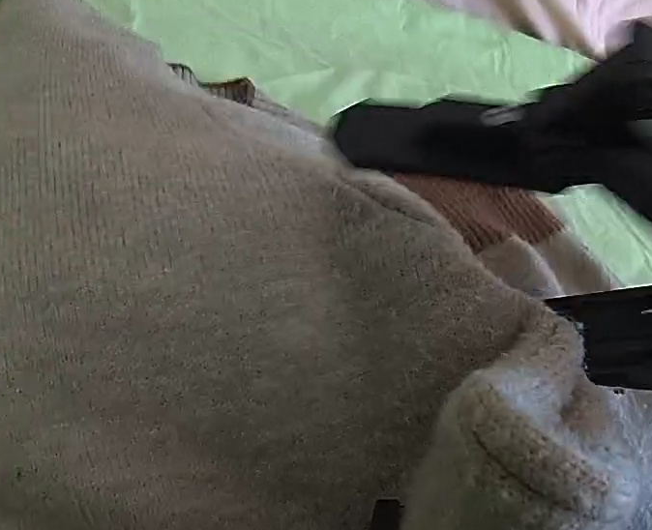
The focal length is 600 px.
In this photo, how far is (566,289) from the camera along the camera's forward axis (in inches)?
10.75

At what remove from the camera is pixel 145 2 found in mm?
344

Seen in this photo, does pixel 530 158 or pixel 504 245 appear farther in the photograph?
pixel 504 245

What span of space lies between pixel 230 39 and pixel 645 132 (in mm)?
303

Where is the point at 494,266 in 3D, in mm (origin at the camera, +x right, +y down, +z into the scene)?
(76, 0, 265)

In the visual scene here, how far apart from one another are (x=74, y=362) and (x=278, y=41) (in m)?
0.300

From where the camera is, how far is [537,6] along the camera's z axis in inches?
19.86

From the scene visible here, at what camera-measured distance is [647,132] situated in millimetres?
103

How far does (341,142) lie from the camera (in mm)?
130

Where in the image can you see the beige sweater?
[131, 336]

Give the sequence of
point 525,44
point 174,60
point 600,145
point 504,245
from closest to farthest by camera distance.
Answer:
point 600,145
point 504,245
point 174,60
point 525,44

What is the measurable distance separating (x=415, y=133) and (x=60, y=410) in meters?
0.101

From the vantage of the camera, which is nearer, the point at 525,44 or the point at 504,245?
the point at 504,245

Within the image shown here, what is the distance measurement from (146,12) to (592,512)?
0.363 m

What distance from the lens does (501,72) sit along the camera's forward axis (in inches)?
18.61

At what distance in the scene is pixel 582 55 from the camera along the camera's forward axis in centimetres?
55.1

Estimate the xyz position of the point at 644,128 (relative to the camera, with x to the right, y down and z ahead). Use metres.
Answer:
(0.059, -0.029, 0.102)

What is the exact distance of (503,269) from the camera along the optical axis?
263mm
